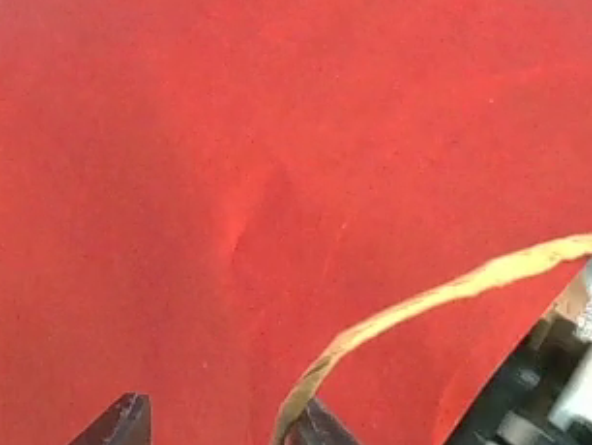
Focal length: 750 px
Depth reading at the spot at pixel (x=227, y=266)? It's roughly 23.6 cm from the lens.
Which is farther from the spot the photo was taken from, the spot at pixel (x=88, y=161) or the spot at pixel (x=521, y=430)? That's the spot at pixel (x=88, y=161).
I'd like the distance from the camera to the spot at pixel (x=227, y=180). The depth is 24.6 cm.
